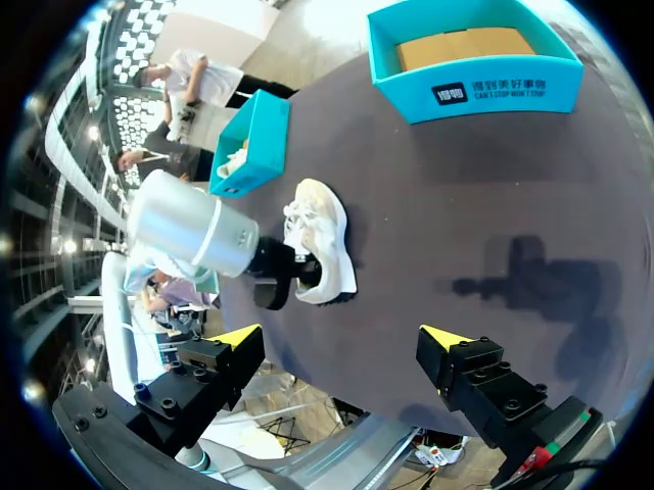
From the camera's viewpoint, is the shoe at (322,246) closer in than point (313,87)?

yep

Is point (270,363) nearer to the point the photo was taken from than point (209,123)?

yep

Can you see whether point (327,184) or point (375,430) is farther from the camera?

point (375,430)

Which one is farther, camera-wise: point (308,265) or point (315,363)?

point (315,363)

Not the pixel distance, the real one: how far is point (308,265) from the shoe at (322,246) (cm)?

5.5cm

